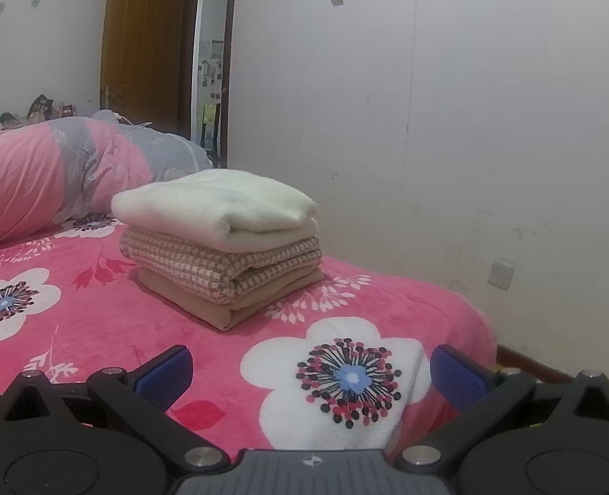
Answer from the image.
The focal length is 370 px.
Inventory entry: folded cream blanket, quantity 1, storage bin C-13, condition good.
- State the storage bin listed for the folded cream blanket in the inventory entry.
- The folded cream blanket is listed in storage bin C-13.
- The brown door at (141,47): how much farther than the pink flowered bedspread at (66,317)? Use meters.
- 1.57m
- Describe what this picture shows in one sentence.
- A stack of three folded blankets or cloths sits on a bed with a pink floral cover, with a white wall and a brown door behind it and a gripper's two fingers in the foreground.
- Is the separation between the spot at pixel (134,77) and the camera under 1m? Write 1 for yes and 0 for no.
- 0
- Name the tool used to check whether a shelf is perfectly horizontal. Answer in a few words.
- A spirit level
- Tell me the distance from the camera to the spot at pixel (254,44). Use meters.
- 1.76m
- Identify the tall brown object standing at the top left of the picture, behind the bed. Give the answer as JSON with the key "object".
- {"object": "door"}
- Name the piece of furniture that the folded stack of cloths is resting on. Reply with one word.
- Bed
